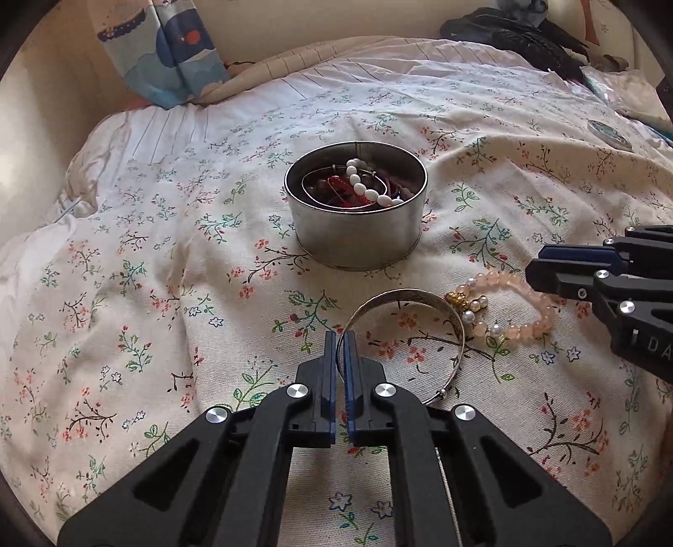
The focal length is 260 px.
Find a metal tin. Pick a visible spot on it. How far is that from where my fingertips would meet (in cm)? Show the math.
Where the fingertips would meet: pixel (333, 341), depth ≈ 13.1 cm
Metal tin: pixel (365, 240), depth ≈ 15.3 cm
Ahead = object depth − fingertip depth = 15.3 − 13.1 = 2.2 cm
Right of the fingertips ≈ 1.9 cm
Down from the fingertips ≈ -5.5 cm
Total distance = √(ahead² + right² + down²) = √(2.2² + 1.9² + (-5.5)²) = 6.2 cm
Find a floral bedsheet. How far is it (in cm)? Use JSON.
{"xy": [183, 298], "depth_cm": 17.1}
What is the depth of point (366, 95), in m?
0.379
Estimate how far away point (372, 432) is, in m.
0.067
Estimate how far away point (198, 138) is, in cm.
47.0
